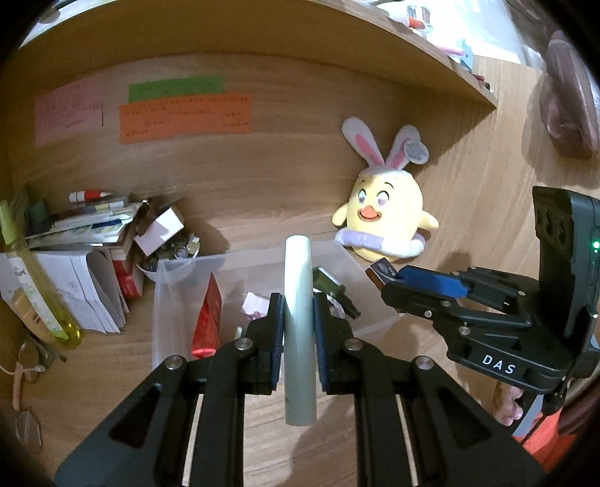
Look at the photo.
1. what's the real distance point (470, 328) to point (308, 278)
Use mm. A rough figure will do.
~96 mm
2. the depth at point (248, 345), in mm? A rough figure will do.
~78 mm
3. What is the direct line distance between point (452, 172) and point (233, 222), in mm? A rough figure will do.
~413 mm
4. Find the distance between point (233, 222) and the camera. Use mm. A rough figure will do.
~401 mm
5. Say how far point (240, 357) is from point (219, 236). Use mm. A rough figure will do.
~357 mm
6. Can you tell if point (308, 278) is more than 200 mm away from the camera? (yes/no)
no
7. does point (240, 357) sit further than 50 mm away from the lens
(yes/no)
yes
